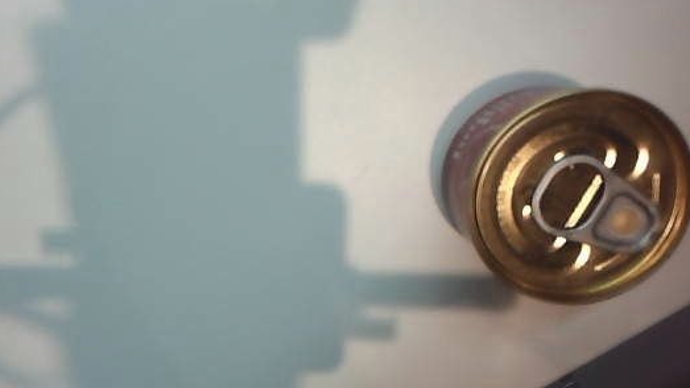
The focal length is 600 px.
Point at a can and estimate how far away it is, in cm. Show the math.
Location: (565, 182)
Edges: (566, 89), (566, 301)
Span in pixels = 301 - 89 = 212 px
True span: about 5.5 cm
Distance from the camera = focal length * true span / span in pixels = 600 * 5.5 / 212 = 15.6 cm
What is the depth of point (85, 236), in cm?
19.5
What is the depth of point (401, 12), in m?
0.173
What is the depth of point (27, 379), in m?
0.210
